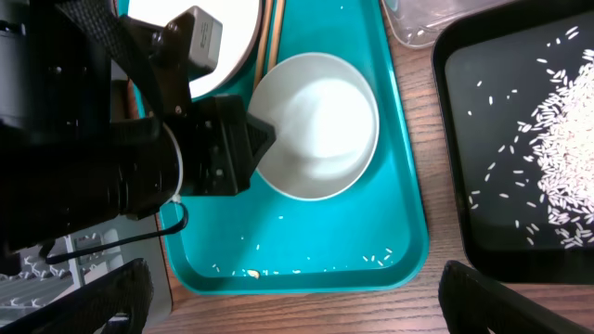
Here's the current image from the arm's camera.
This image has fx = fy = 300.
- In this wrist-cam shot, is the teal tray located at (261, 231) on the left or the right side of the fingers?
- For the teal tray located at (261, 231), it's left.
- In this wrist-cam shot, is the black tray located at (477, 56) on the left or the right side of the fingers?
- For the black tray located at (477, 56), it's right.
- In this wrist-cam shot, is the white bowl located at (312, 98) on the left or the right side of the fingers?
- For the white bowl located at (312, 98), it's right.
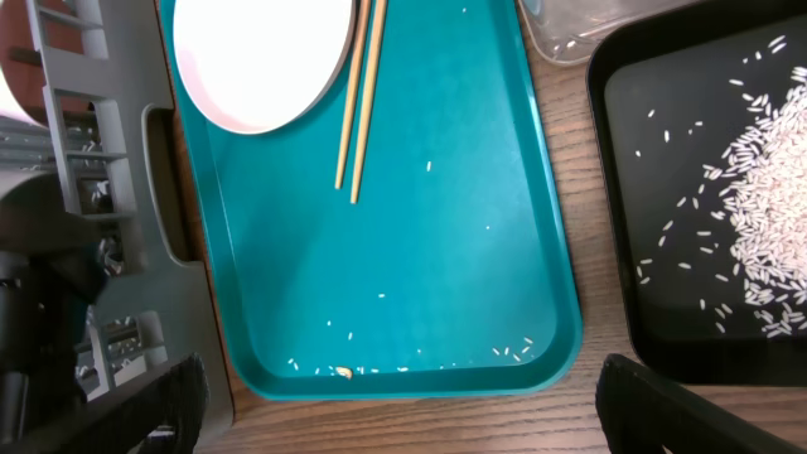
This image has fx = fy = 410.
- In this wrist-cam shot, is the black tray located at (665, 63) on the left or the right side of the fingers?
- For the black tray located at (665, 63), it's right.
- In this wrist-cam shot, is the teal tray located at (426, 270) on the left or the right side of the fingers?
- For the teal tray located at (426, 270), it's right.
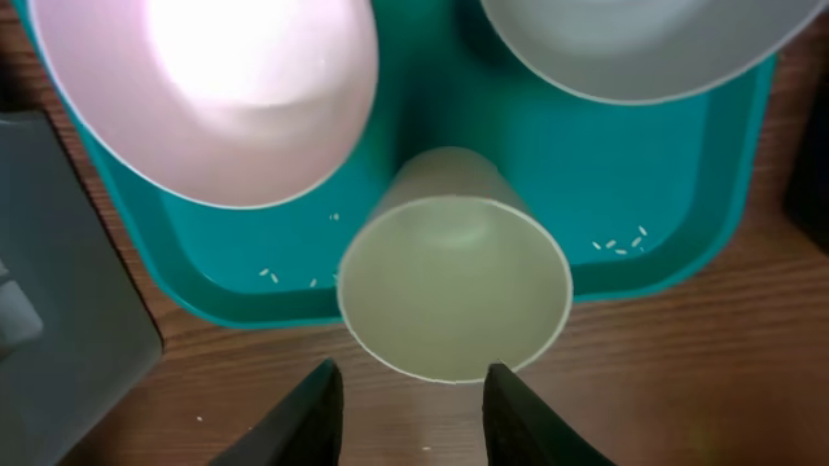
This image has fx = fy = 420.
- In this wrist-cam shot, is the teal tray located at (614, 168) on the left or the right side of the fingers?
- For the teal tray located at (614, 168), it's right.
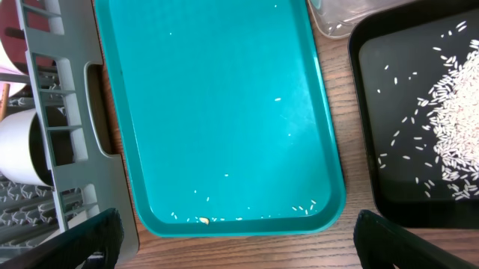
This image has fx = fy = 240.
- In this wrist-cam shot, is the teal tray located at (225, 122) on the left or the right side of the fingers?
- For the teal tray located at (225, 122), it's left.
